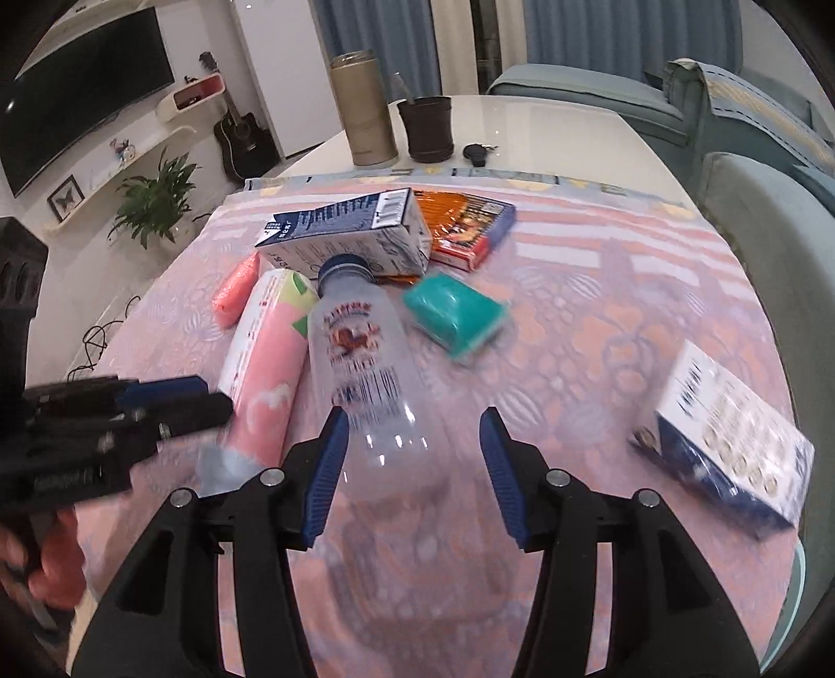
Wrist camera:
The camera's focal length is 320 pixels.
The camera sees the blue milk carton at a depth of 8.0 inches.
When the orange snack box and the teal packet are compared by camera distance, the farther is the orange snack box.
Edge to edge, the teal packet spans 2.2 inches.
